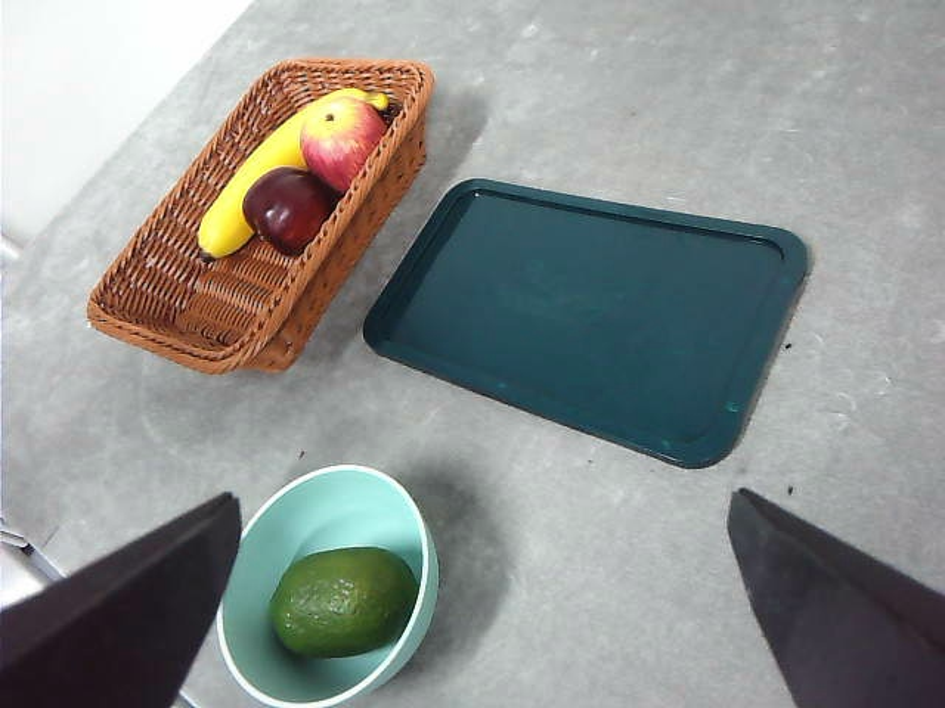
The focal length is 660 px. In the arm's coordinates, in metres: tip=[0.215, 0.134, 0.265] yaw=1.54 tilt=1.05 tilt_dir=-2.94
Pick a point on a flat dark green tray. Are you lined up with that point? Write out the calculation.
Flat dark green tray: at (591, 310)
Where the gripper would land if it went straight down: below the picture
Gap right in the picture ~ -0.016 m
Gap up in the picture ~ 0.227 m
Picture right, in the arm's axes = (cos(yaw), sin(yaw)) = (cos(1.54), sin(1.54)) = (0.031, 1.000)
Picture up, in the arm's axes = (-sin(yaw), cos(yaw)) = (-1.000, 0.031)
Move = gap right * picture right + gap up * picture up = -0.016 * (0.031, 1.000) + 0.227 * (-1.000, 0.031) = (-0.227, -0.009) m
Goal = tip + move = (0.215, 0.134) + (-0.227, -0.009) = (-0.012, 0.125) m
Distance to move = sqrt((-0.227)**2 + (-0.009)**2) = 0.227 m
Lined up (within 0.02 m)? 0.227 >= 0.02, so no
